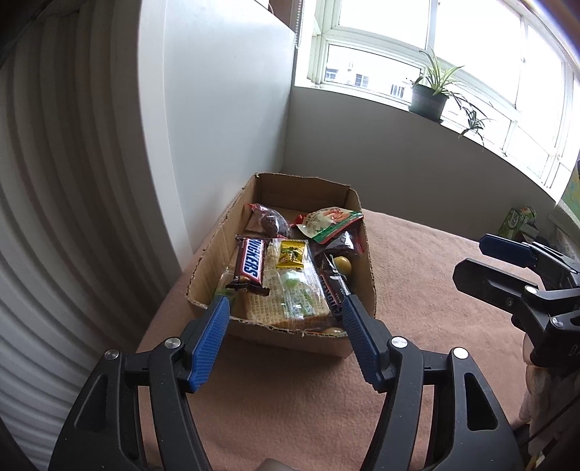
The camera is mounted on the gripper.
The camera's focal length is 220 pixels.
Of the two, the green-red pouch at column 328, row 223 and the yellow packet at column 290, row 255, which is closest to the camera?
yellow packet
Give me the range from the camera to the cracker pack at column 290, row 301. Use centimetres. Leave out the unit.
20.7
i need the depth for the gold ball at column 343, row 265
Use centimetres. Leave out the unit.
24.9
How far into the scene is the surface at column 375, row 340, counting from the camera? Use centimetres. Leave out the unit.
7.5
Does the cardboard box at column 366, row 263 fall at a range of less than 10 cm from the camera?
No.
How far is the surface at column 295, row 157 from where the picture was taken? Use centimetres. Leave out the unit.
80.3
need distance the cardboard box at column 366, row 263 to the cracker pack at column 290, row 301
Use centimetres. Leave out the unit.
9.3
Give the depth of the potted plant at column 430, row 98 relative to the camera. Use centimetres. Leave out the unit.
53.1
